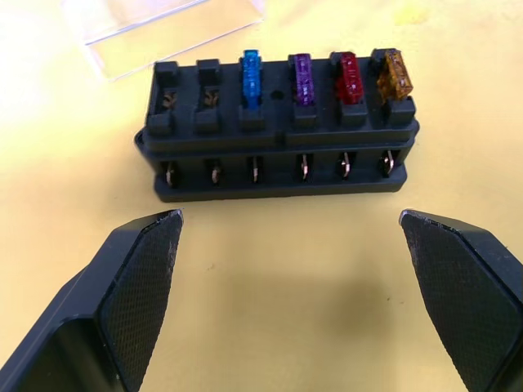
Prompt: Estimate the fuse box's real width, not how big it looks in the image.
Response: around 5 centimeters

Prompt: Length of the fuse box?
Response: around 9 centimeters

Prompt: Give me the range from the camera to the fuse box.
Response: around 11 centimeters

